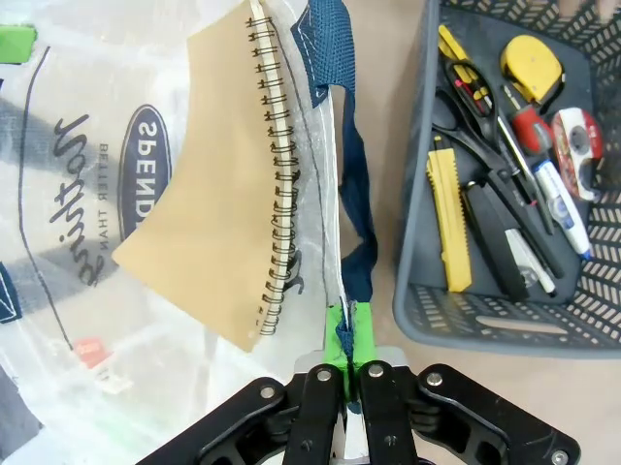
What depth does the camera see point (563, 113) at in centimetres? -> 30.0
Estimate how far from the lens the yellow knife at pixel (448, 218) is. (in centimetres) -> 32.2
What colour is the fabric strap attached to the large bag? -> Dark blue
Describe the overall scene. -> A gripper with black linkages and green tips is holding the edge of a translucent shopping bag with printed lettering, and a spiral notebook lies against the bag. To the right, a dark plastic basket holds assorted tools and stationery, including scissors, a utility knife and a marker.
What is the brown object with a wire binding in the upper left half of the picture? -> A spiral-bound notebook
